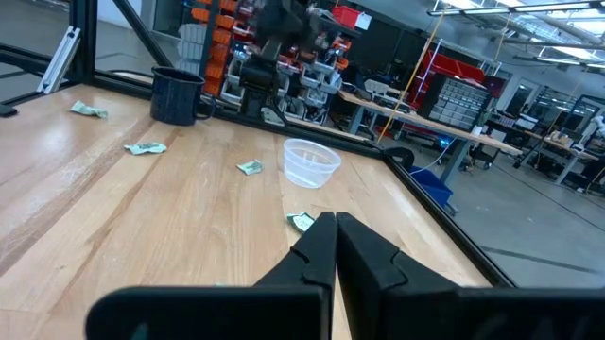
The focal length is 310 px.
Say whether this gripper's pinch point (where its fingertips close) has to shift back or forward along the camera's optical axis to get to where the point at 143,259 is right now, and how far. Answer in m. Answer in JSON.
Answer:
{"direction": "forward", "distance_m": 0.173}

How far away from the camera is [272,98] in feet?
2.406

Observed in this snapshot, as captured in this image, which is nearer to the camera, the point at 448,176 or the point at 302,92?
the point at 302,92

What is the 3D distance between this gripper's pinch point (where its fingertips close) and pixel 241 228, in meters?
0.279

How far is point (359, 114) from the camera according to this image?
2.565 metres

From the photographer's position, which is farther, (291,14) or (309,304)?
(291,14)

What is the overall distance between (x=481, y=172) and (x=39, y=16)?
6.426 m

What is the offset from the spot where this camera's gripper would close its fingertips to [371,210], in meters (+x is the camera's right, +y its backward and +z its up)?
(0.107, -0.416, -0.047)

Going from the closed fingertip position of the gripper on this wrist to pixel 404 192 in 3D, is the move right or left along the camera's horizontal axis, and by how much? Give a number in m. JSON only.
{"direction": "right", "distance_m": 0.204}

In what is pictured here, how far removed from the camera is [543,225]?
11.101 ft

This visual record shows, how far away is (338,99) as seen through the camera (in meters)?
3.102

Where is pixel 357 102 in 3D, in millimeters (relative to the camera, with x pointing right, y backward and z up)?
(401, -2254, 513)

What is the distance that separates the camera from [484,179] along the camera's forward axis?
14.291 ft

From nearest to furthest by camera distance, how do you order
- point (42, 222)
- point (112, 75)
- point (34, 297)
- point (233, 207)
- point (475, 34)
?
point (34, 297) → point (42, 222) → point (233, 207) → point (112, 75) → point (475, 34)

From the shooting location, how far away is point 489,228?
2.831 m

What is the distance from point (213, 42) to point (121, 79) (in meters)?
2.071

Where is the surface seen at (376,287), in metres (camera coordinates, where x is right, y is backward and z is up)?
(0.015, -0.063, -0.024)

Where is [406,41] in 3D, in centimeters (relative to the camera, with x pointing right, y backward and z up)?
(149.4, -438.5, 188.9)

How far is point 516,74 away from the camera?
486.5 centimetres

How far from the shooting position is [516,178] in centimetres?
502.2

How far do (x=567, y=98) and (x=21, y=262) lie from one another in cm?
651.7

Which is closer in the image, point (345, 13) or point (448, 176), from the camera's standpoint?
point (345, 13)

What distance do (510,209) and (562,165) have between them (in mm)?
2656

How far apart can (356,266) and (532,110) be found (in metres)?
6.239

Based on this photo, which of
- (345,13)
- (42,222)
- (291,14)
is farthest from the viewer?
(345,13)

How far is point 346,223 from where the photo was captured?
0.308ft

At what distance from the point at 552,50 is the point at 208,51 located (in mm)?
5181
